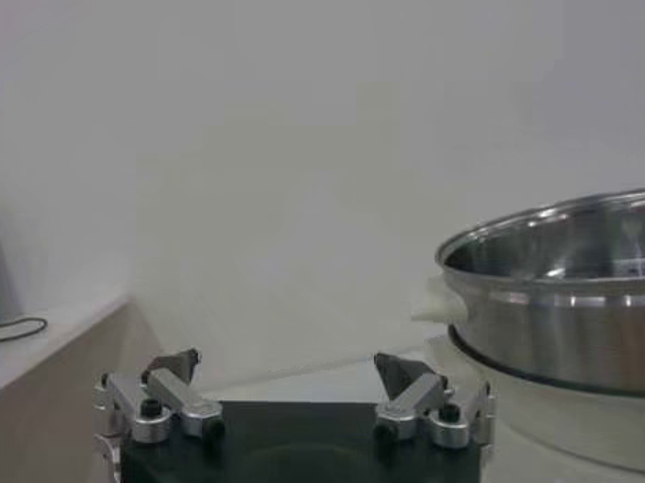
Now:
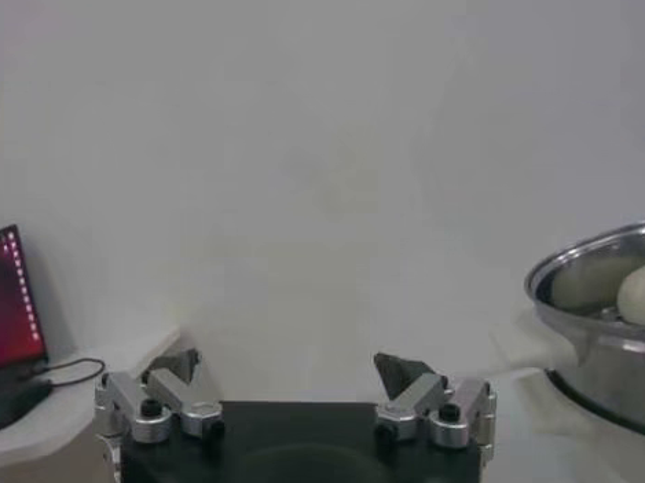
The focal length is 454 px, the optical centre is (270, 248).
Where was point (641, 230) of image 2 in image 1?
[540, 214]
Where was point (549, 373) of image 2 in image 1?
[449, 330]
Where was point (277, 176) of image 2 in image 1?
[228, 149]
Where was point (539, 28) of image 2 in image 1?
[478, 24]
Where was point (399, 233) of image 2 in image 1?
[341, 210]
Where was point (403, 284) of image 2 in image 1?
[343, 259]
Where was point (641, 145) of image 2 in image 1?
[561, 140]
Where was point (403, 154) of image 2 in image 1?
[348, 135]
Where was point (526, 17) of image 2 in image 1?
[466, 13]
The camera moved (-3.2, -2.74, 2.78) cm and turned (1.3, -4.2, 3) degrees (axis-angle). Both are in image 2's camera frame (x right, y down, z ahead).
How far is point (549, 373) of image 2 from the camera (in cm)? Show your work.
Match in image 1: (449, 330)
Lens distortion: small
Corrected for the turn = (449, 330) rotated by (-1.3, 4.2, -3) degrees = (494, 333)
Parallax in x = 494 - 549 = -55 px
Pixels from centre = 494 - 270 = 224 px
Depth = (focal length * move right - pixels from centre * move ahead) / parallax = (454 * (-3.2) - 224 * 2.78) / (-55) = (-1452.8 - 622.72) / (-55) = -2075.52 / (-55) = 37.7 cm
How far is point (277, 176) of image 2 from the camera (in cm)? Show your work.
Match in image 1: (228, 149)
Lens distortion: small
Corrected for the turn = (228, 149) rotated by (-1.3, 4.2, -3) degrees = (257, 162)
Parallax in x = 257 - 277 = -20 px
Pixels from centre = 257 - 270 = -13 px
Depth = (focal length * move right - pixels from centre * move ahead) / parallax = (454 * (-3.2) - (-13) * 2.78) / (-20) = (-1452.8 - (-36.14)) / (-20) = -1416.66 / (-20) = 70.8 cm
